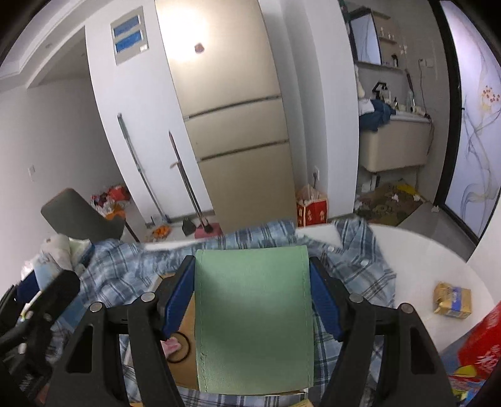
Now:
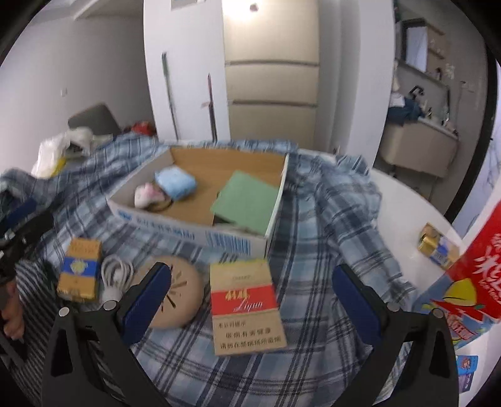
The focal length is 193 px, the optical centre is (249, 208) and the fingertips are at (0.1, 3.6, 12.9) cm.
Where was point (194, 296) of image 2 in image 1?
out of view
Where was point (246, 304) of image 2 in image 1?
out of view
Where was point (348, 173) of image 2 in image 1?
[361, 269]
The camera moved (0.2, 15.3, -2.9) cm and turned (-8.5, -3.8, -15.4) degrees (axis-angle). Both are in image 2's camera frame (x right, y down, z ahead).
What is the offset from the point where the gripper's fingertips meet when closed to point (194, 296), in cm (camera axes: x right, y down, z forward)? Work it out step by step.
Match in image 1: out of view, so can't triangulate
Depth ≈ 15.8 cm
Right of the camera ≈ -5.0 cm
Down from the camera ≈ 8.0 cm
Offset = (right, down, depth) - fingertips = (-5.0, 8.0, 15.8) - (0.1, 3.6, 12.9) = (-5.1, 4.4, 2.9) cm
If I closed now, would that point be between the fingertips? no
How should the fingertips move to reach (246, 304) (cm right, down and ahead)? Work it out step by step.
Match in image 1: out of view, so can't triangulate
Depth ≈ 14.6 cm
Right of the camera ≈ -0.2 cm
Down from the camera ≈ 7.9 cm
Offset = (right, down, depth) - fingertips = (-0.2, 7.9, 14.6) - (0.1, 3.6, 12.9) = (-0.3, 4.3, 1.7) cm
If I closed now, would that point be between the fingertips? no
